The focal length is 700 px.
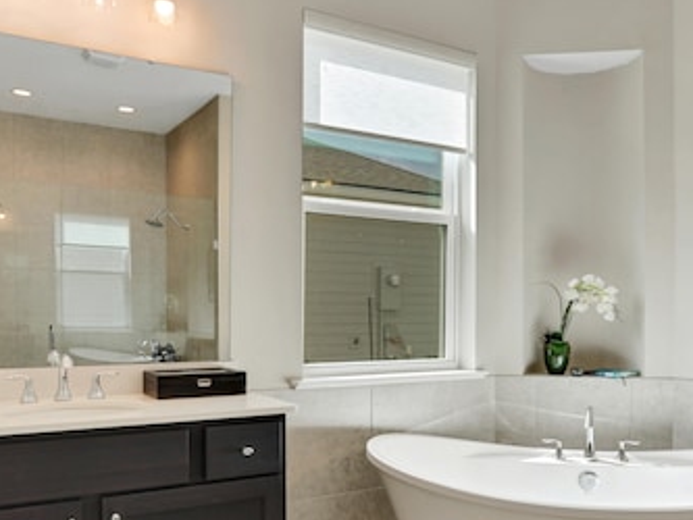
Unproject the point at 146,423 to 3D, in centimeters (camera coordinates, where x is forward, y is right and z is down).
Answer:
(215, -60, 50)

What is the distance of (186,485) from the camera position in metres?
2.20

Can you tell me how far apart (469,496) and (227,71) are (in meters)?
1.90

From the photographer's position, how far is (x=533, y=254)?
354cm

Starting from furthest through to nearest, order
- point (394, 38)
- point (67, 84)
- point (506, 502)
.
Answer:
point (394, 38) > point (67, 84) > point (506, 502)

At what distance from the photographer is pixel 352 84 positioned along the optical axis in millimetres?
3287

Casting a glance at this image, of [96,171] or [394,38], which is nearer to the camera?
[96,171]

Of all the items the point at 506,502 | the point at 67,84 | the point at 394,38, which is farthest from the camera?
the point at 394,38

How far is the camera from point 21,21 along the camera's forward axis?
259 cm

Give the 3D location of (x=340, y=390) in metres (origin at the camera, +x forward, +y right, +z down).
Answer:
(3.06, -0.02, 0.57)

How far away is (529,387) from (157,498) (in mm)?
1947

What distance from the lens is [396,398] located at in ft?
10.5

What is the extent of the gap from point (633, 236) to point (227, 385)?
213cm

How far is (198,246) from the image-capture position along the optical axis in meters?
2.82

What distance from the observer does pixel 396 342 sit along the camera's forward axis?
345cm

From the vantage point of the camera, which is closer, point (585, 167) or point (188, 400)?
point (188, 400)

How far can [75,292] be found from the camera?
261 cm

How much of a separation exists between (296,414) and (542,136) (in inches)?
74.9

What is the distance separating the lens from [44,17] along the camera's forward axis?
8.60 feet

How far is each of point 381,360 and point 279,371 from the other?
61 centimetres

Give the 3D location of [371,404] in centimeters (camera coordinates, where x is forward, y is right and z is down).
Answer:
(313, 12, 66)

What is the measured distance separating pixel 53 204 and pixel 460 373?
1.96 meters
